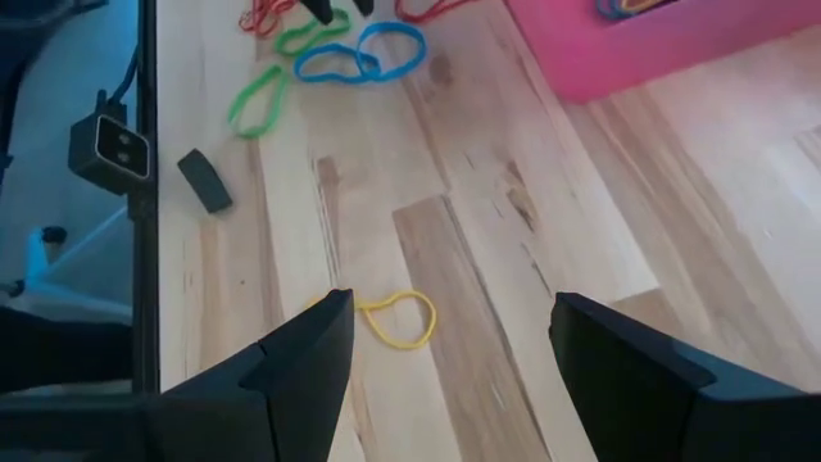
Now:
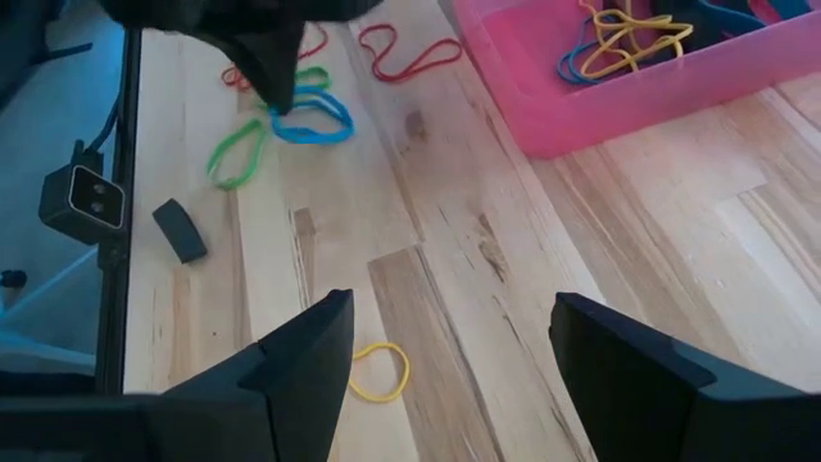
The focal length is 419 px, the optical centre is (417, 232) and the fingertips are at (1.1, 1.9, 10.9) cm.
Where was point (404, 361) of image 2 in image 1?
[431, 309]
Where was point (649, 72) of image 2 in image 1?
[695, 3]
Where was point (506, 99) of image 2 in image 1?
[539, 37]
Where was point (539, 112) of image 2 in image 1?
[576, 48]
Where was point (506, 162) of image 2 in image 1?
[538, 107]
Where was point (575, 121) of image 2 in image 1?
[613, 60]
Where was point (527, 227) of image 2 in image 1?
[559, 175]
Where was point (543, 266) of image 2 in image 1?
[574, 214]
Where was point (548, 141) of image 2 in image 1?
[583, 84]
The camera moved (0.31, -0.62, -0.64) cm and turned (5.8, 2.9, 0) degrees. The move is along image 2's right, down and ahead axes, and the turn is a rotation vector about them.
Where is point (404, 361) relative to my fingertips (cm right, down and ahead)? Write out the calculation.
Same point in image 1: (431, 309)
Lens distortion: small
With the camera's turn undone = (431, 309) rotated by (-5.8, -2.9, 0) degrees = (410, 354)
Shift in y = 354 - 361 = -7 px, too small to triangulate
Estimated depth: about 25.2 cm
Right of the camera = (x - centre x) * depth / focal length = (404 - 417) * 25.2 / 419 = -0.8 cm
Down from the camera = (y - centre y) * depth / focal length = (361 - 232) * 25.2 / 419 = 7.8 cm
From the fingertips = (right, down, depth) - fingertips = (-0.8, 7.8, 25.2) - (1.1, 1.9, 10.9) = (-1.9, 5.9, 14.3) cm
If I closed now, would that point be between the fingertips? no
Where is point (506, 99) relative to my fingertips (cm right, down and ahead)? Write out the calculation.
Same point in image 1: (539, 37)
Lens distortion: small, but the point shifts too little to triangulate reliably
Estimated depth: about 28.8 cm
Right of the camera = (x - centre x) * depth / focal length = (506 - 417) * 28.8 / 419 = 6.1 cm
Down from the camera = (y - centre y) * depth / focal length = (99 - 232) * 28.8 / 419 = -9.1 cm
From the fingertips = (right, down, depth) - fingertips = (6.1, -9.1, 28.8) - (1.1, 1.9, 10.9) = (5.0, -11.0, 17.9) cm
If I closed now, would that point be between the fingertips? no
